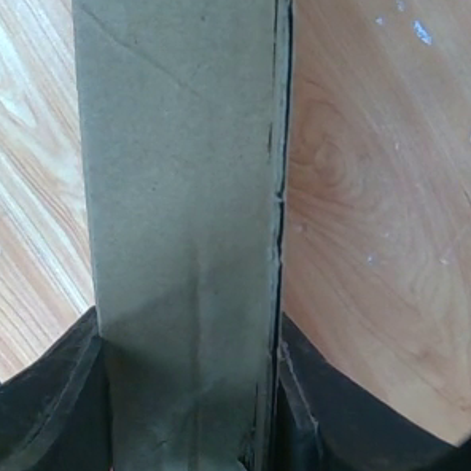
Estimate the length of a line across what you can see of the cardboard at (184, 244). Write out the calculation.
Real size ≈ 3.1 cm
Edge pixels: (90, 240), (281, 250)
Apparent size = √((281 − 90)² + (250 − 240)²) = 191 px
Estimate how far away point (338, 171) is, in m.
0.24
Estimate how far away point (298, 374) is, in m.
0.10
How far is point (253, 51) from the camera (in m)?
0.10
